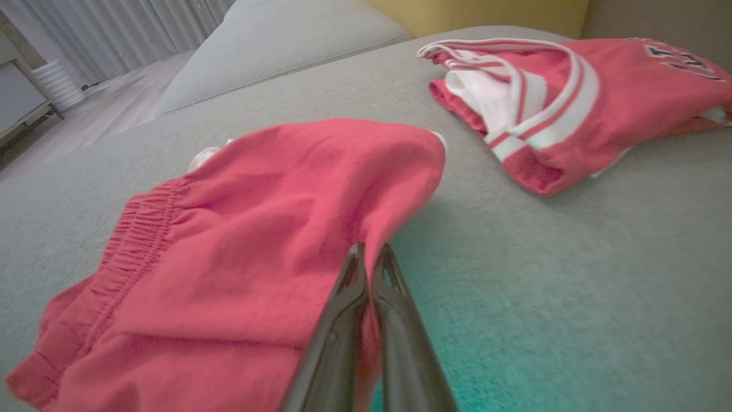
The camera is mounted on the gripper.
front-most of the surface at (393,158), the surface at (75,248): the surface at (393,158)
the surface at (164,194) depth estimate: 13.2 cm
more distant of the surface at (640,311) / the surface at (246,131): the surface at (246,131)
the surface at (515,252) range from camera: 12.9 cm
the surface at (563,309) observed depth: 11.1 cm
3D dist the surface at (246,131) to the surface at (393,158): 18.5 cm
